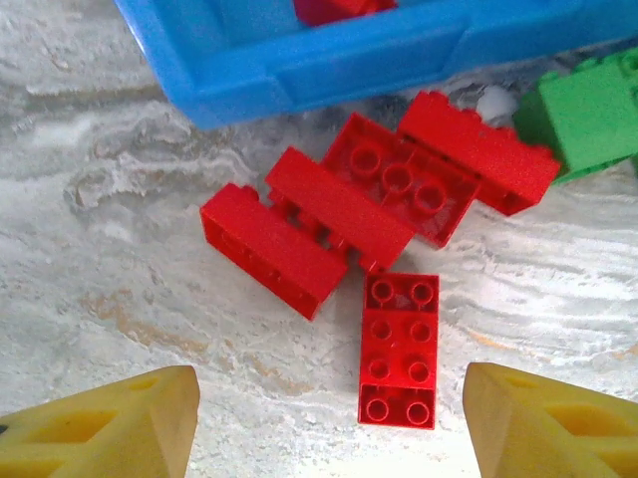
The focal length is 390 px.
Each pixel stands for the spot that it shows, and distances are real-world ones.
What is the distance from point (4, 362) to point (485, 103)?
0.905ft

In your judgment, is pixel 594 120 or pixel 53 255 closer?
pixel 594 120

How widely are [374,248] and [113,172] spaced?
0.476 ft

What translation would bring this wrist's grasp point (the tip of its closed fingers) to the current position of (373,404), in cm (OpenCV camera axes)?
(1.9, 3.4, 7.0)

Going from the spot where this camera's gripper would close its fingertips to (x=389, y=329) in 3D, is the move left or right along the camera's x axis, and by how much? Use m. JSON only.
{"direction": "right", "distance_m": 0.026}

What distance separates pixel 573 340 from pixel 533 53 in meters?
0.127

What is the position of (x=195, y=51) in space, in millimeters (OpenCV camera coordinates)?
(-50, -73, 151)

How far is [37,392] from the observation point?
0.196m

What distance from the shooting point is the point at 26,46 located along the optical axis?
0.218 metres

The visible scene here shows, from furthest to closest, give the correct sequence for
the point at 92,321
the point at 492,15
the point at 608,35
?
the point at 92,321 > the point at 608,35 > the point at 492,15

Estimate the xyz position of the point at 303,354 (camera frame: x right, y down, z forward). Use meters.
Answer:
(-0.010, 0.054, 0.185)

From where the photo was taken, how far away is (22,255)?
205 mm

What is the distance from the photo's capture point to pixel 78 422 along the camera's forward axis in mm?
71

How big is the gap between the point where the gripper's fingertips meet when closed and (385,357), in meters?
0.075

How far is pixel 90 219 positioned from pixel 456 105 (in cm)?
19.5

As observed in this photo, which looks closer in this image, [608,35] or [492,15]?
[492,15]

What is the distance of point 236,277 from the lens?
0.192 meters

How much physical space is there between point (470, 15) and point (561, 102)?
52 millimetres

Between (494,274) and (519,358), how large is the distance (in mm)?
39

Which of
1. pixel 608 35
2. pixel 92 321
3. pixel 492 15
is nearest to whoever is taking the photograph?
pixel 492 15

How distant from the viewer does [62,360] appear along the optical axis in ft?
0.644

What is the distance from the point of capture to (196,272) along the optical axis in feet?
0.637

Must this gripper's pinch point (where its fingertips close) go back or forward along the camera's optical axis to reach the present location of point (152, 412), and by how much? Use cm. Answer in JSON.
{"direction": "back", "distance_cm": 2.2}

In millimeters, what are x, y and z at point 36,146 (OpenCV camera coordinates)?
(-157, -51, 211)

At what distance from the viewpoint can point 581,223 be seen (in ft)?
0.586

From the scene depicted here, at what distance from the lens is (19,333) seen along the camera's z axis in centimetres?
20.0
